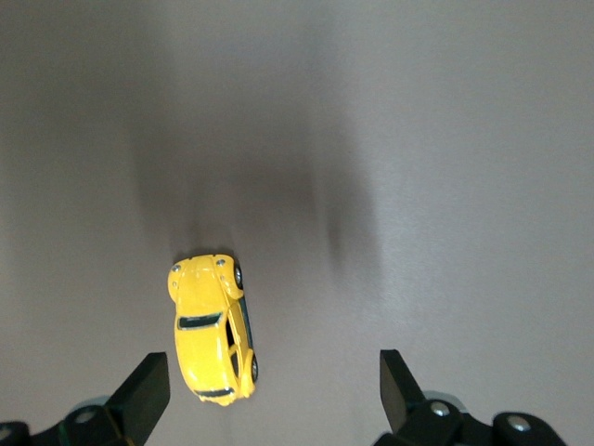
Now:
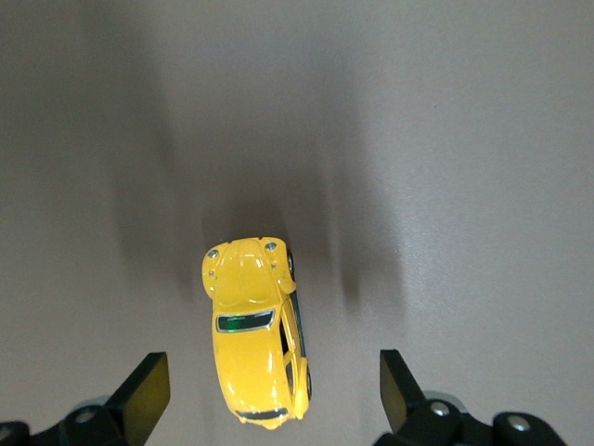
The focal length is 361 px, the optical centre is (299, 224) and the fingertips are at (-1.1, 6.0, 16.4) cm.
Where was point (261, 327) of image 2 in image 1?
[211, 325]
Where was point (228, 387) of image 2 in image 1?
[188, 372]
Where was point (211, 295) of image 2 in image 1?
[174, 300]
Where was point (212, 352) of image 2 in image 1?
[174, 345]
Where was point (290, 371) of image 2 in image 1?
[236, 359]
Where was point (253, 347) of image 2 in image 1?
[205, 341]
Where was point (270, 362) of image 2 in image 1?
[219, 353]
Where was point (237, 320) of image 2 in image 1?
[193, 320]
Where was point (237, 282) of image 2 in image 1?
[194, 291]
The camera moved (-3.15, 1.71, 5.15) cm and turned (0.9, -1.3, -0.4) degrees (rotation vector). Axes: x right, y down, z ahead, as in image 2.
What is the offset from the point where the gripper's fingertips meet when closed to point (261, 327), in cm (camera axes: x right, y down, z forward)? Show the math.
Match in image 1: (211, 325)
Lens distortion: small
With the camera's turn undone = (211, 325) rotated by (-0.9, 1.3, 0.4) degrees = (219, 330)
Parallax in x = 219 - 261 = -42 px
Pixels from centre = 219 - 299 = -80 px
Depth = (focal length * move right - pixels from centre * move ahead) / parallax = (361 * (-3.15) - (-80) * 5.15) / (-42) = (-1137.15 - (-412)) / (-42) = -725.15 / (-42) = 17.3 cm
Right of the camera = (x - centre x) * depth / focal length = (261 - 299) * 17.3 / 361 = -1.8 cm
Down from the camera = (y - centre y) * depth / focal length = (327 - 224) * 17.3 / 361 = 4.9 cm
Offset = (right, down, depth) - fingertips = (-1.8, 4.9, 17.3) - (-1.1, 6.0, 16.4) = (-0.7, -1.1, 0.9) cm
Between the fingers? maybe
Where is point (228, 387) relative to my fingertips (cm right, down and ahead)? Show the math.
Match in image 1: (188, 372)
Lens distortion: small
With the camera's turn undone = (188, 372) rotated by (-0.9, 1.3, 0.4) degrees = (195, 377)
Parallax in x = 195 - 228 = -33 px
Pixels from centre = 195 - 299 = -104 px
Depth = (focal length * move right - pixels from centre * move ahead) / parallax = (361 * (-3.15) - (-104) * 5.15) / (-33) = (-1137.15 - (-535.6)) / (-33) = -601.55 / (-33) = 18.2 cm
Right of the camera = (x - centre x) * depth / focal length = (228 - 299) * 18.2 / 361 = -3.6 cm
Down from the camera = (y - centre y) * depth / focal length = (387 - 224) * 18.2 / 361 = 8.2 cm
Offset = (right, down, depth) - fingertips = (-3.6, 8.2, 18.2) - (-1.1, 6.0, 16.4) = (-2.5, 2.2, 1.8) cm
Between the fingers? no
